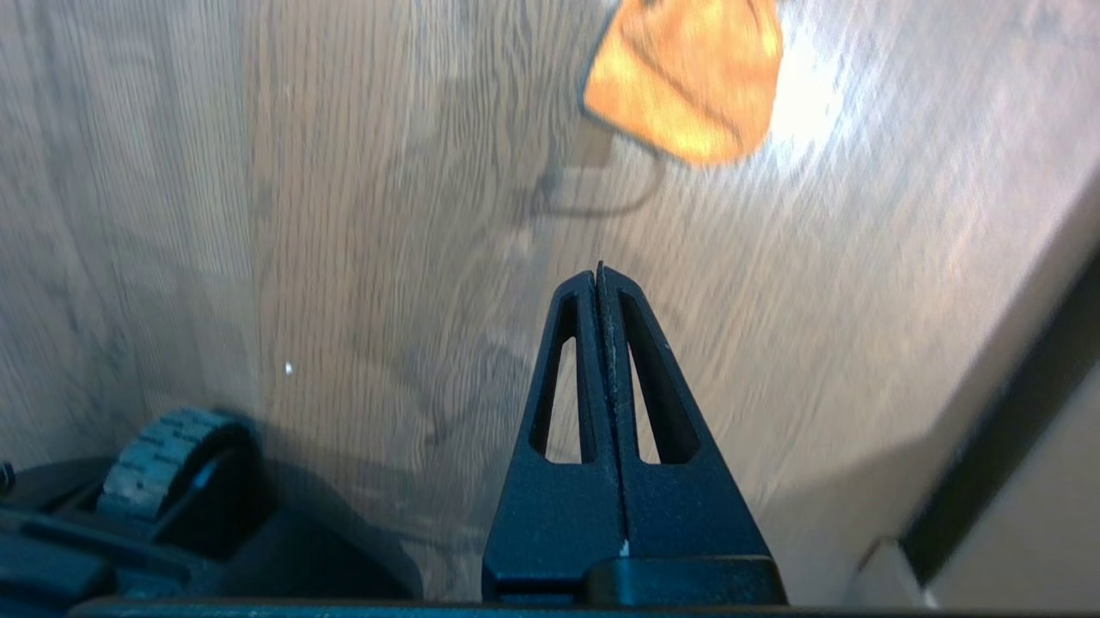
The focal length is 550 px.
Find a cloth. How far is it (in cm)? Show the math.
Location: (687, 78)
Opposite edges: (586, 82), (777, 82)
Size in the image = 777 - 586 = 191 px
Real size ≈ 12.7 cm
Distance from the camera = focal length * real size / size in the image = 550 * 12.7 / 191 = 36.6 cm
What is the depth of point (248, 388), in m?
0.541
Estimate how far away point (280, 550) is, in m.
0.492
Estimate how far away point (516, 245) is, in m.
0.448
